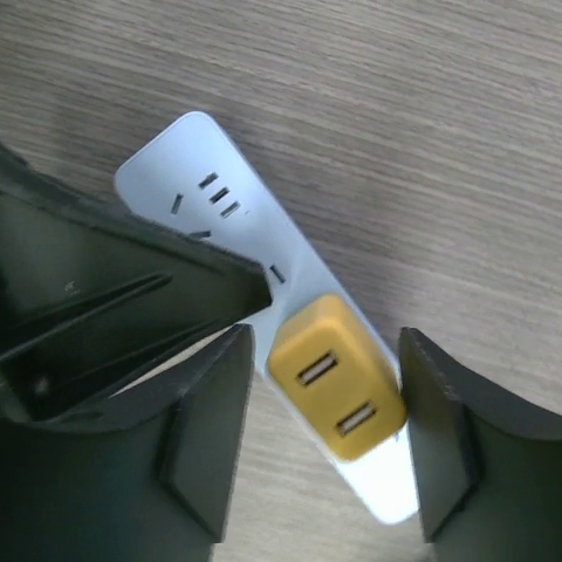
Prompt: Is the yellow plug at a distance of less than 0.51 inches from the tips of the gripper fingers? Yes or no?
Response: no

